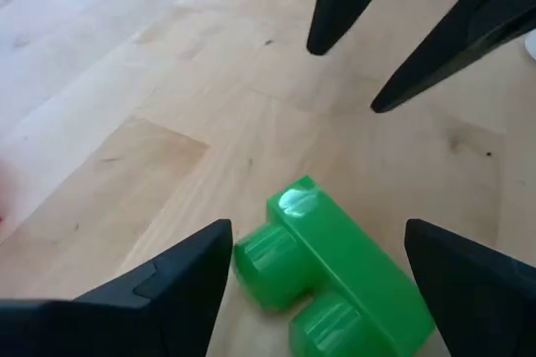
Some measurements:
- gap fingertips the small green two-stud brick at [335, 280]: 19mm
